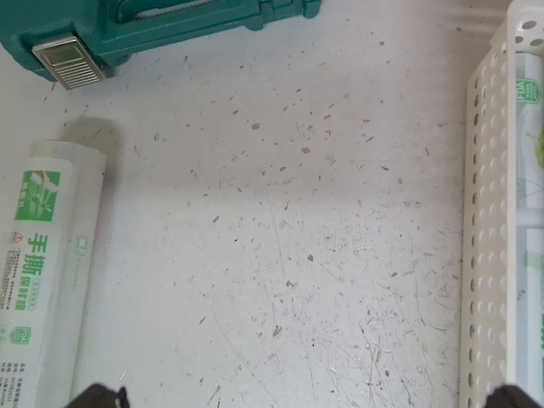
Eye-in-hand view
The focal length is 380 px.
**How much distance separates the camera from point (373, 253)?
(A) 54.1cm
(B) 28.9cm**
B

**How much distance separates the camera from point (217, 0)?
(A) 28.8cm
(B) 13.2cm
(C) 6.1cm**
A

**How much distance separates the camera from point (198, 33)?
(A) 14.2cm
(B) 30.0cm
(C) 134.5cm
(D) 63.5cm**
B

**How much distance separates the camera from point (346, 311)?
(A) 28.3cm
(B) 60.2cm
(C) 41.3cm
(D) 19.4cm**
A

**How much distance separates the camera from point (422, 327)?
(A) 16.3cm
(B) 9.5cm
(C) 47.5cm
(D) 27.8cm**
D

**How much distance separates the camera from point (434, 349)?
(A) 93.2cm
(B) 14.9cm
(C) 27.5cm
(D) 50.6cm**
C

